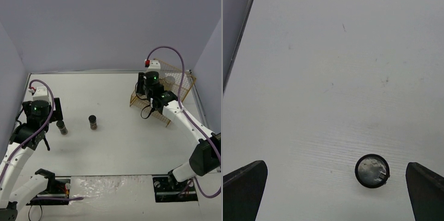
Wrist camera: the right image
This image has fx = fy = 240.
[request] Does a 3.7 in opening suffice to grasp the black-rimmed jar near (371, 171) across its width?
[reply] Yes
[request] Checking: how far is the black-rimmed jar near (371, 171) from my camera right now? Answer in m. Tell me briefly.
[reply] In this image, the depth of the black-rimmed jar near (371, 171) is roughly 0.273 m.
